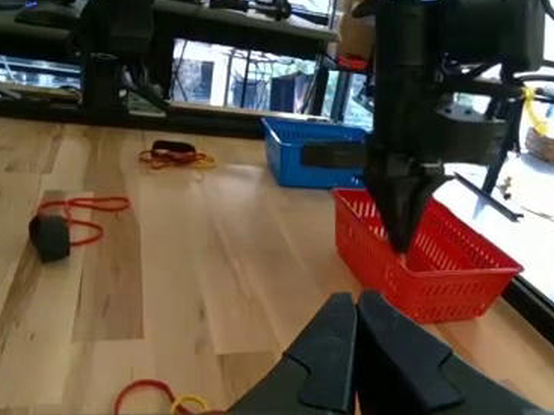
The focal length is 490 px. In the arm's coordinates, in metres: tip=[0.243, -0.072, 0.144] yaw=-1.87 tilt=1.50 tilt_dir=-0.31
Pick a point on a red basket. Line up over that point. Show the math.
Red basket: pixel (443, 282)
Where the gripper would land: below the image
Gap right in the image ≈ 0.107 m
Gap up in the image ≈ 0.222 m
Image right, in the arm's axes = (cos(yaw), sin(yaw)) = (cos(-1.87), sin(-1.87)) = (-0.295, -0.956)
Image up, in the arm's axes = (-sin(yaw), cos(yaw)) = (0.956, -0.295)
Move = gap right × image right + gap up × image up = 0.107 × (-0.295, -0.956) + 0.222 × (0.956, -0.295) = (0.181, -0.168) m
Target = tip + move = (0.243, -0.072) + (0.181, -0.168) = (0.424, -0.240) m
Length of the move = √(0.181² + (-0.168)²) = 0.247 m
Lined up already (within 0.02 m)? 0.247 ≥ 0.02, so no
